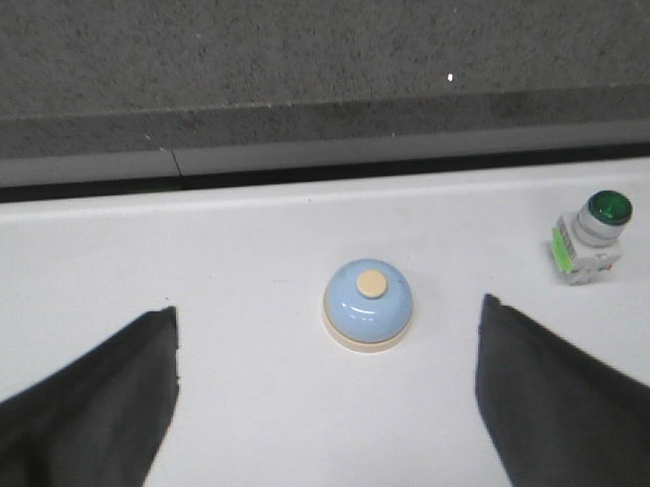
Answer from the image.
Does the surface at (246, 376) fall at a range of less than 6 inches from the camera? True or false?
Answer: false
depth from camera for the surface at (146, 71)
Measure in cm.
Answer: 36.0
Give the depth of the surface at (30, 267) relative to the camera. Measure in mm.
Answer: 387
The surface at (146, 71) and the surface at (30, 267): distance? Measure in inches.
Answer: 6.7
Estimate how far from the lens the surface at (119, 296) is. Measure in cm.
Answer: 37.6
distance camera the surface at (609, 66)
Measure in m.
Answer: 0.362
